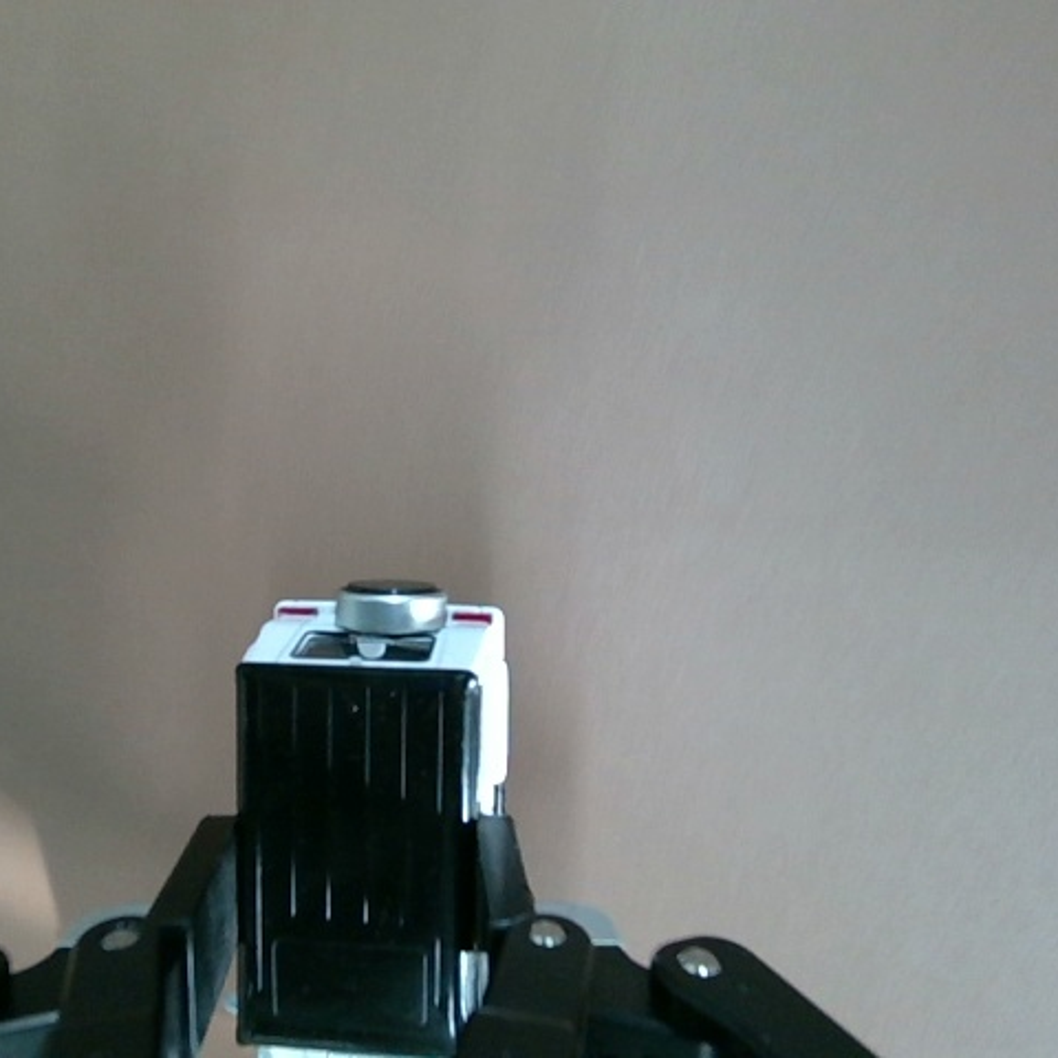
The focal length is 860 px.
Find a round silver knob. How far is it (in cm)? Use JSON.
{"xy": [373, 607], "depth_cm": 15.5}
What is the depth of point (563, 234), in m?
0.218
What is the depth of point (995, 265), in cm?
20.7
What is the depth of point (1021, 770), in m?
0.203
